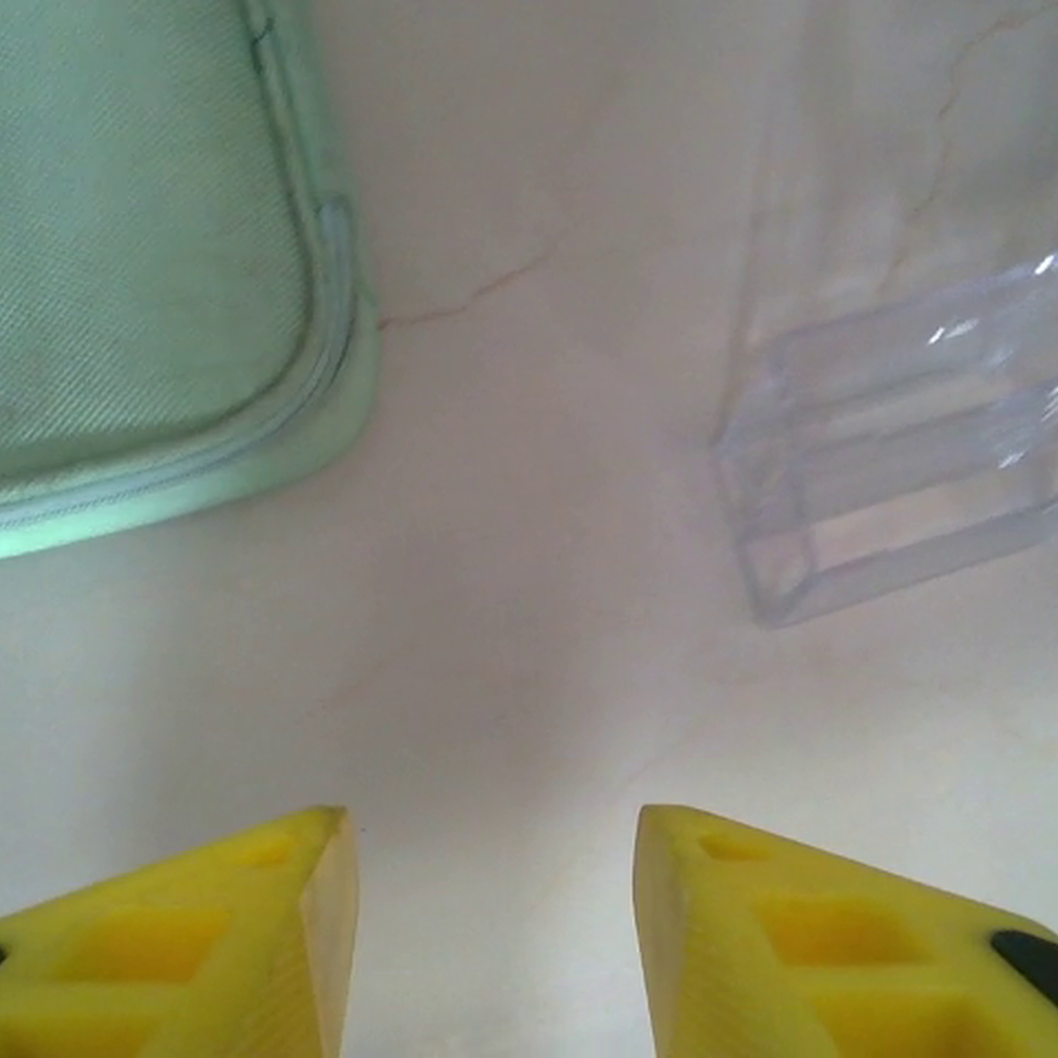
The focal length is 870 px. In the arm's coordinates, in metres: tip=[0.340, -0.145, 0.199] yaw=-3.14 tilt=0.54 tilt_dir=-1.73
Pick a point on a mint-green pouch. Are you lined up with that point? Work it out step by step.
Mint-green pouch: at (76, 314)
Spot straight below the gripper: (437, 689)
Error right in the image ≈ -0.081 m
Error up in the image ≈ 0.090 m
Image right, in the arm's axes = (cos(yaw), sin(yaw)) = (cos(-3.14), sin(-3.14)) = (-1.000, -0.002)
Image up, in the arm's axes = (-sin(yaw), cos(yaw)) = (0.002, -1.000)
Move = error right · image right + error up · image up = -0.081 · (-1.000, -0.002) + 0.090 · (0.002, -1.000) = (0.081, -0.090) m
Goal = tip + move = (0.340, -0.145) + (0.081, -0.090) = (0.421, -0.235) m
Distance to move = √(0.081² + (-0.090)²) = 0.121 m
Lined up (within 0.02 m)? 0.121 ≥ 0.02, so no
